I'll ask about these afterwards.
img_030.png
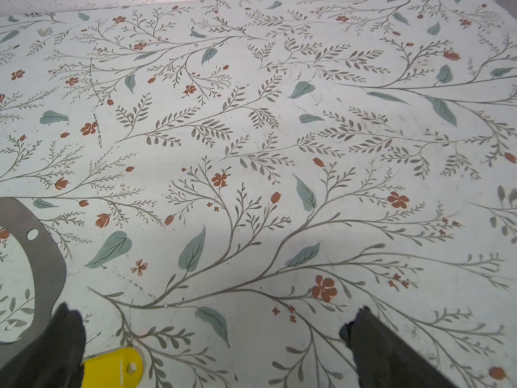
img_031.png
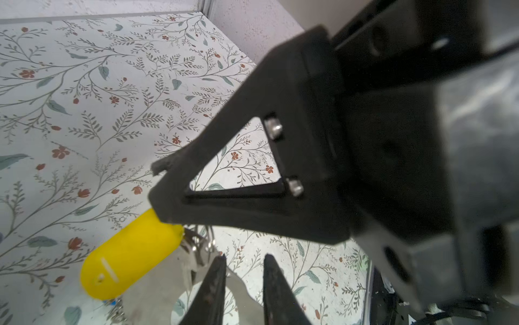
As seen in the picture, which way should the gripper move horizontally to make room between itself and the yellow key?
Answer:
right
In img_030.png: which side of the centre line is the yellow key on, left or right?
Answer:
left
